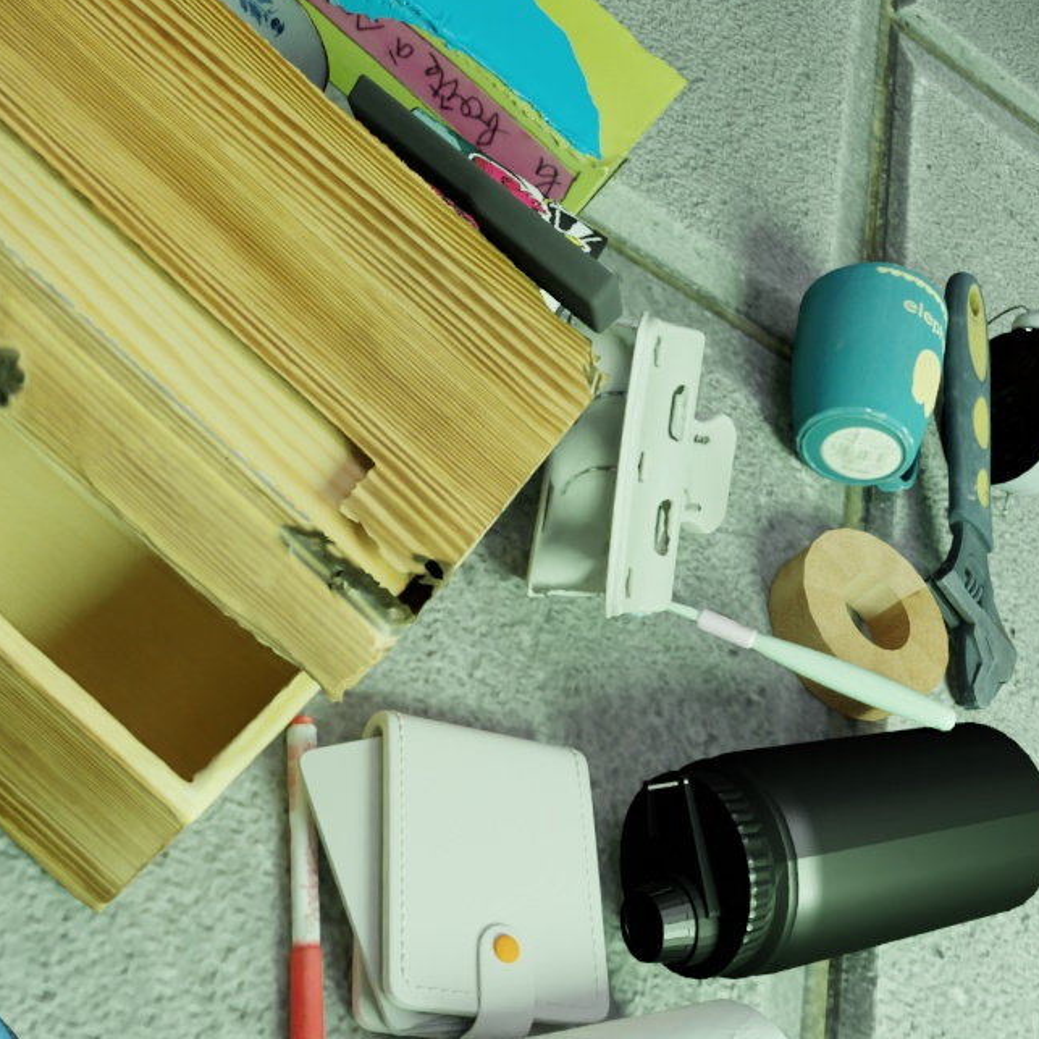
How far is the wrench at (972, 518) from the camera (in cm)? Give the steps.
Opposite edges: (948, 281), (983, 708)
True size parallel to the image plane ≈ 24.1 cm
Size in the image = √((983 − 948)² + (708 − 281)²) = 428 px
Focal length ≈ 1480 px
Depth = focal length × true size ÷ size in the image = 1480 × 24.1 ÷ 428 = 83.3 cm
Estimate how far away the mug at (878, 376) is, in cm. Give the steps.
Opposite edges: (879, 262), (853, 485)
True size parallel to the image plane ≈ 12.4 cm
Size in the image = √((879 − 853)² + (485 − 262)²) = 225 px
Depth = focal length × true size ÷ size in the image = 1480 × 12.4 ÷ 225 = 81.6 cm
